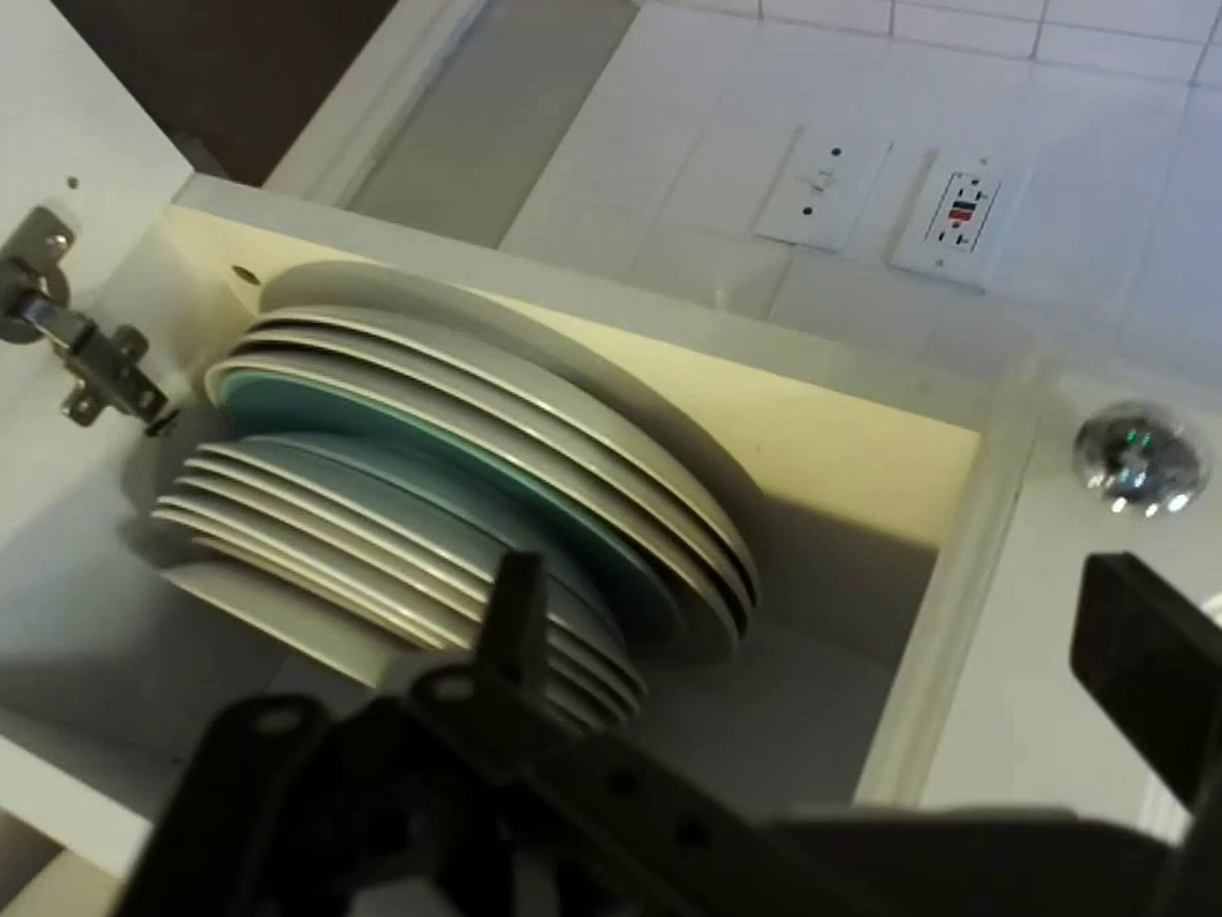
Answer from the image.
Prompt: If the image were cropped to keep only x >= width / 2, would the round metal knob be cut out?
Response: no

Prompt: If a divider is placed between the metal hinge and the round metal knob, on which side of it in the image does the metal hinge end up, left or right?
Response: left

